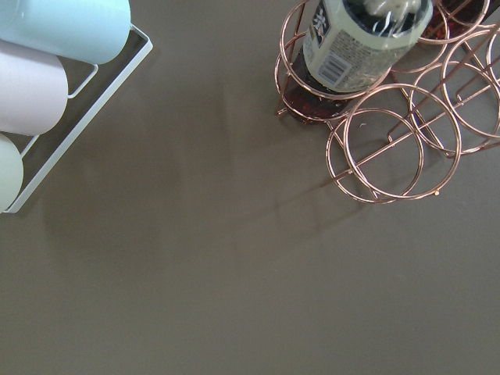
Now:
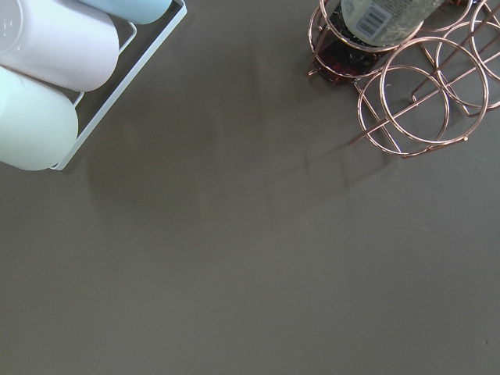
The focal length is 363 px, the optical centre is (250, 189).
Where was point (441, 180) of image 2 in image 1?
[418, 225]
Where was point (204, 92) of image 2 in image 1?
[169, 131]
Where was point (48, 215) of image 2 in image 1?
[0, 260]
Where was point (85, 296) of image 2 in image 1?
[37, 349]
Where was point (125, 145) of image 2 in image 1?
[84, 186]
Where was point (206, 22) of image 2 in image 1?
[173, 58]
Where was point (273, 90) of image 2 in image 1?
[242, 129]
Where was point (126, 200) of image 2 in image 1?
[84, 245]
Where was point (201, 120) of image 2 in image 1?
[165, 160]
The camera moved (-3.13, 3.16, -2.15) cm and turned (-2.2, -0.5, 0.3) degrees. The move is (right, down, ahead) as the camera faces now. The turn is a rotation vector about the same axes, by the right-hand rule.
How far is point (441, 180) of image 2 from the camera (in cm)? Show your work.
In image 1: (418, 225)
Lens distortion: small
Corrected for the turn = (418, 225) rotated by (2.2, 0.5, -0.3) degrees = (421, 210)
Parallax in y = 210 − 180 = 30 px
Pixels from centre = 210 − 189 = 21 px
Depth = (focal length × move down − pixels from centre × move ahead) / parallax = (363 × 3.16 − 21 × (-2.15)) / 30 = (1147.08 − (-45.15)) / 30 = 1192.23 / 30 = 39.7 cm
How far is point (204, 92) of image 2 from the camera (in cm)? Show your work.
In image 1: (169, 131)
Lens distortion: small
Corrected for the turn = (169, 131) rotated by (2.2, 0.5, -0.3) degrees = (171, 117)
Parallax in x = 171 − 204 = -33 px
Pixels from centre = 171 − 250 = -79 px
Depth = (focal length × move right − pixels from centre × move ahead) / parallax = (363 × (-3.13) − (-79) × (-2.15)) / (-33) = (-1136.19 − 169.85) / (-33) = -1306.04 / (-33) = 39.6 cm
